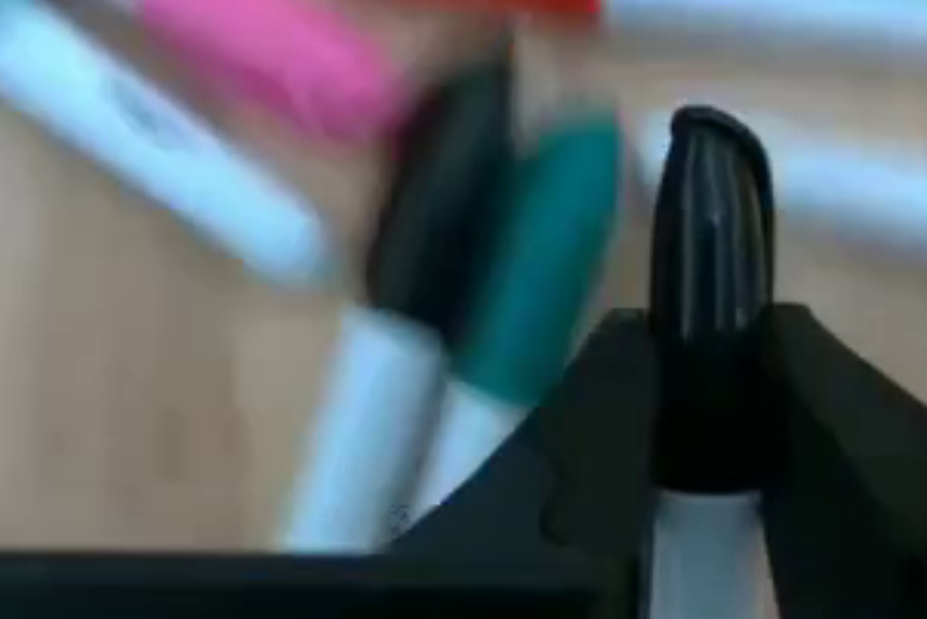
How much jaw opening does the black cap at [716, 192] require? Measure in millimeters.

11 mm

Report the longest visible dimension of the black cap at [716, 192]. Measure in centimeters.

3.3 cm

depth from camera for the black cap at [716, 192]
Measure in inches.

3.4 in

